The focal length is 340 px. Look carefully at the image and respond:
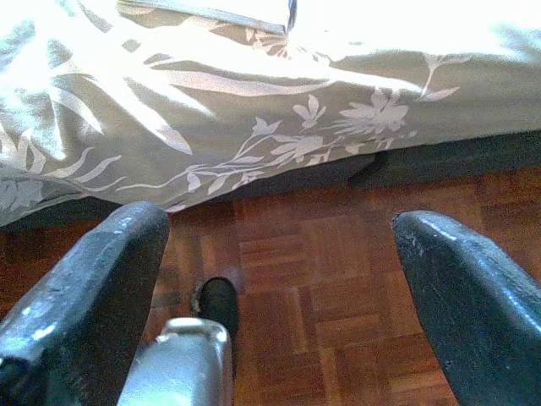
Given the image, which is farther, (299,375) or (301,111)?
(299,375)

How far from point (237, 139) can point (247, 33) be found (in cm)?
9.1

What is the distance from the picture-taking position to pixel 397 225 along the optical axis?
99 millimetres

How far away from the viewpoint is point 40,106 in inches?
10.20

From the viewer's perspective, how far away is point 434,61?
29.3cm

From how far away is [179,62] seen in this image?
266 millimetres

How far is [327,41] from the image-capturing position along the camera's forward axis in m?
0.277

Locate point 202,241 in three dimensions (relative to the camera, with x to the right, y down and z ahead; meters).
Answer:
(-0.136, 0.085, 0.686)

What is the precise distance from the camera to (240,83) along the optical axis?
27.5cm

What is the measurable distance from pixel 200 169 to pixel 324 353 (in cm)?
50.9

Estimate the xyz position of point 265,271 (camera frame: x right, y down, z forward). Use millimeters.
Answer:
(-9, 146, 685)

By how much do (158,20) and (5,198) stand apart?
0.209m

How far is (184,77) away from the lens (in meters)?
0.269

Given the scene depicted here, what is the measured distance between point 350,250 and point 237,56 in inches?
20.48

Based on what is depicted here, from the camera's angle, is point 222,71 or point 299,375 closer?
point 222,71

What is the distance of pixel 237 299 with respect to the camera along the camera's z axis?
0.677 m

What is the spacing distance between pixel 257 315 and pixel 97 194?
443 mm

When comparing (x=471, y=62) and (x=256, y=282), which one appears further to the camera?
(x=256, y=282)

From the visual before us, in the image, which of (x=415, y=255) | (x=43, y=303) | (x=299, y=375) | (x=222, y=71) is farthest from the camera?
(x=299, y=375)

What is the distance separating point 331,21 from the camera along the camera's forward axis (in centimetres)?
27.7

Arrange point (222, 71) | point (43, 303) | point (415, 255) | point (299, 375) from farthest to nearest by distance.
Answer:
1. point (299, 375)
2. point (222, 71)
3. point (415, 255)
4. point (43, 303)

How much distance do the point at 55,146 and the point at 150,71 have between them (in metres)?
0.099

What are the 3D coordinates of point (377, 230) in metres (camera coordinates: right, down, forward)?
(0.224, 0.065, 0.707)
